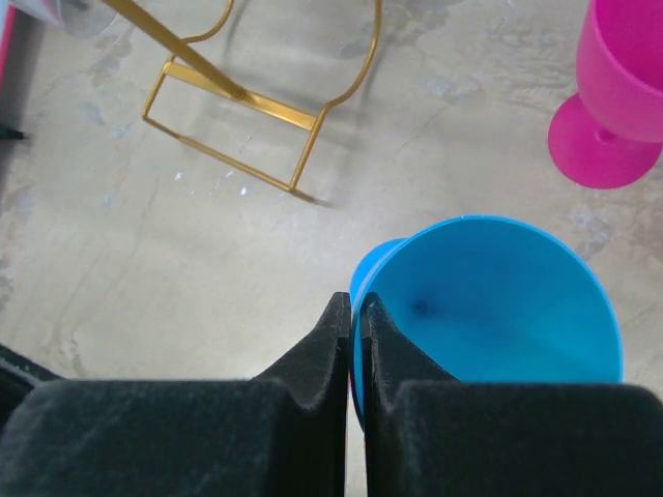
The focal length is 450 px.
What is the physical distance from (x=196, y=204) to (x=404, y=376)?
0.370 metres

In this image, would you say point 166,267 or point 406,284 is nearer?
point 406,284

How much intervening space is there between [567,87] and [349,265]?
210mm

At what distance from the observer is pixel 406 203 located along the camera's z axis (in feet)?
1.153

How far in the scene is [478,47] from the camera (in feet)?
1.120

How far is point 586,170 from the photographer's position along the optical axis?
1.008 feet

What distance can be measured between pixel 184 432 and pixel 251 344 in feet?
1.205

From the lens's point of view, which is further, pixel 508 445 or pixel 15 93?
pixel 15 93

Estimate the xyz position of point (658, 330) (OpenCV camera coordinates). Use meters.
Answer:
(0.220, 0.055, 0.286)

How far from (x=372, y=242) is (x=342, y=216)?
0.033m

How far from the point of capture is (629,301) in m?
0.293

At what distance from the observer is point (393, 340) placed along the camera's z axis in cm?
9.9

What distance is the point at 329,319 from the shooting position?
115mm

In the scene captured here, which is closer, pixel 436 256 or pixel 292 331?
pixel 436 256

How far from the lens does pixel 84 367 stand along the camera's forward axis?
44.8cm

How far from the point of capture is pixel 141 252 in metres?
0.434

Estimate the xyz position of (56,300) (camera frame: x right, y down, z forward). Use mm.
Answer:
(-276, 53, 466)

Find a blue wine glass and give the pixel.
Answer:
(493, 299)
